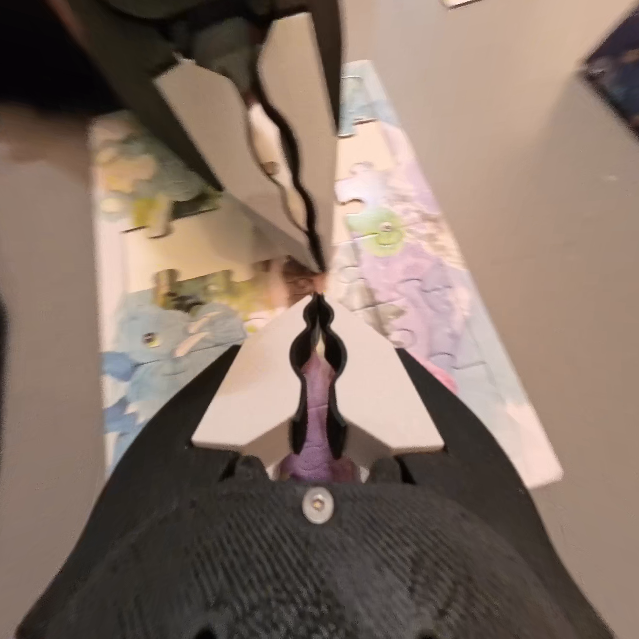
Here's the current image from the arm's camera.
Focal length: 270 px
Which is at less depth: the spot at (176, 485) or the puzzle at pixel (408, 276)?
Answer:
spot at (176, 485)
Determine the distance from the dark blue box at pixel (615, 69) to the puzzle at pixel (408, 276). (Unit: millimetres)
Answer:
213
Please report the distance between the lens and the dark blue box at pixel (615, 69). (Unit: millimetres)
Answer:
185
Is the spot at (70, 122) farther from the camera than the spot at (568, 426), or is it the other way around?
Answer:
spot at (70, 122)
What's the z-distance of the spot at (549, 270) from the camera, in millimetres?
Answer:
160
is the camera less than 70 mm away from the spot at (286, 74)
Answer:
No
